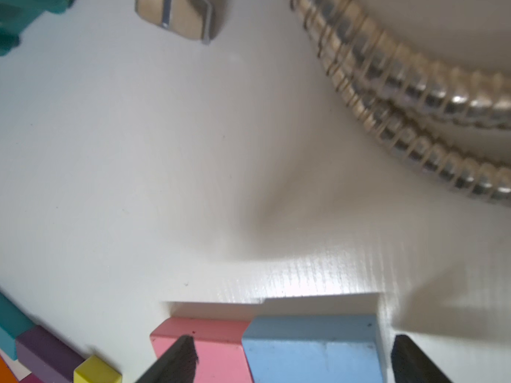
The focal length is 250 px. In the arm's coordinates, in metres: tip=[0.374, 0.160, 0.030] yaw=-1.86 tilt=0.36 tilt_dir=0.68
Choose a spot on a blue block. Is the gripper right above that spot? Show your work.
Blue block: at (317, 356)
Going straight down, the gripper lands at: (295, 335)
Offset right in the image ≈ 0.010 m
Offset up in the image ≈ -0.005 m
Image right, in the arm's axes = (cos(yaw), sin(yaw)) = (cos(-1.86), sin(-1.86)) = (-0.285, -0.958)
Image up, in the arm's axes = (-sin(yaw), cos(yaw)) = (0.958, -0.285)
Move = offset right · image right + offset up · image up = 0.010 · (-0.285, -0.958) + (-0.005) · (0.958, -0.285) = (-0.008, -0.008) m
New position = tip + move = (0.374, 0.160) + (-0.008, -0.008) = (0.366, 0.152) m
Distance to move = √((-0.008)² + (-0.008)²) = 0.011 m
Lined up (within 0.02 m)? 0.011 < 0.02, so yes
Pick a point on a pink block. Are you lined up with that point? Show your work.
Pink block: at (223, 368)
Going straight down, the gripper lands at: (295, 335)
Offset right in the image ≈ -0.035 m
Offset up in the image ≈ -0.025 m
Image right, in the arm's axes = (cos(yaw), sin(yaw)) = (cos(-1.86), sin(-1.86)) = (-0.285, -0.958)
Image up, in the arm's axes = (-sin(yaw), cos(yaw)) = (0.958, -0.285)
Move = offset right · image right + offset up · image up = -0.035 · (-0.285, -0.958) + (-0.025) · (0.958, -0.285) = (-0.014, 0.041) m
New position = tip + move = (0.374, 0.160) + (-0.014, 0.041) = (0.360, 0.201) m
Distance to move = √((-0.014)² + 0.041²) = 0.043 m
Lined up (within 0.02 m)? 0.043 ≥ 0.02, so no
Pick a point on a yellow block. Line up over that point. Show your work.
Yellow block: at (98, 380)
Going straight down, the gripper lands at: (295, 335)
Offset right in the image ≈ -0.146 m
Offset up in the image ≈ -0.079 m
Image right, in the arm's axes = (cos(yaw), sin(yaw)) = (cos(-1.86), sin(-1.86)) = (-0.285, -0.958)
Image up, in the arm's axes = (-sin(yaw), cos(yaw)) = (0.958, -0.285)
Move = offset right · image right + offset up · image up = -0.146 · (-0.285, -0.958) + (-0.079) · (0.958, -0.285) = (-0.034, 0.162) m
New position = tip + move = (0.374, 0.160) + (-0.034, 0.162) = (0.340, 0.322) m
Distance to move = √((-0.034)² + 0.162²) = 0.166 m
Lined up to begin with (within 0.02 m)? 0.166 ≥ 0.02, so no
